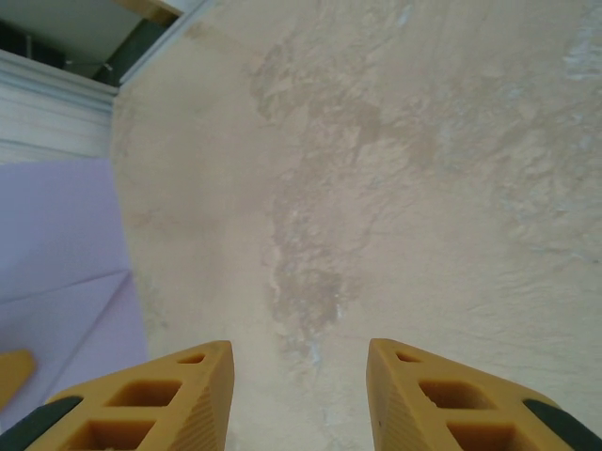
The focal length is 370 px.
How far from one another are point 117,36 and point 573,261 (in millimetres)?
3604

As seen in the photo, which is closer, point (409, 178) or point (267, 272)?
point (409, 178)

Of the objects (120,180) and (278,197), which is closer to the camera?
(278,197)

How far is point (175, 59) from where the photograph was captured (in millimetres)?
528

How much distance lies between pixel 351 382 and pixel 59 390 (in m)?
0.211

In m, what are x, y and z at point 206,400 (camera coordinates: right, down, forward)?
(-0.018, 0.034, 0.070)

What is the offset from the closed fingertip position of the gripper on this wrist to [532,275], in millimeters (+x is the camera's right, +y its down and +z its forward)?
(120, -7, 95)

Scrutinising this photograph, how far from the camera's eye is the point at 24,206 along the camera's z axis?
275 millimetres

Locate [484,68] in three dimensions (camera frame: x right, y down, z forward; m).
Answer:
(0.109, -0.091, 0.216)

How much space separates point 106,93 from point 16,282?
59.0 centimetres

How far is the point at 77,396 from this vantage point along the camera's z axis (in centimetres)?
6.4

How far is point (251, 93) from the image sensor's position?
38.4 cm

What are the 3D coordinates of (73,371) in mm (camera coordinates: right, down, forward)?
(-168, 111, 274)

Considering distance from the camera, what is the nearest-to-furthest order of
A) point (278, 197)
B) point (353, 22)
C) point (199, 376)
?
point (199, 376) < point (353, 22) < point (278, 197)

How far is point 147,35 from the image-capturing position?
8.987 feet

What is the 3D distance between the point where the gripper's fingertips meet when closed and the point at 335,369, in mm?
197

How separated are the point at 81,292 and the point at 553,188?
12.78 inches

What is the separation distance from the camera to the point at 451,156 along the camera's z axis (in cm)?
22.5

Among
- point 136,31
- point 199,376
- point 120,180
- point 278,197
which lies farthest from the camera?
point 136,31

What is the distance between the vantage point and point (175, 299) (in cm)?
46.3

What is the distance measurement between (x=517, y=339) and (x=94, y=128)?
0.783m

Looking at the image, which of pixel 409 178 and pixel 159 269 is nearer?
pixel 409 178

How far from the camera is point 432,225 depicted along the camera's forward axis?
23.0 cm

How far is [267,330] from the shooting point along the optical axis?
1.090ft

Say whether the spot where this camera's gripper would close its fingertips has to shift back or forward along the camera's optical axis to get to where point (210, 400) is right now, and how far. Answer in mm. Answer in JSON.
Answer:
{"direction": "back", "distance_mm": 21}

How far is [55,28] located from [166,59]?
10.365 ft

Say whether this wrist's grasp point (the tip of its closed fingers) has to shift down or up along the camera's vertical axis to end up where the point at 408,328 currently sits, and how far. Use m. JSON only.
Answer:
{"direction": "down", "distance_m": 0.033}
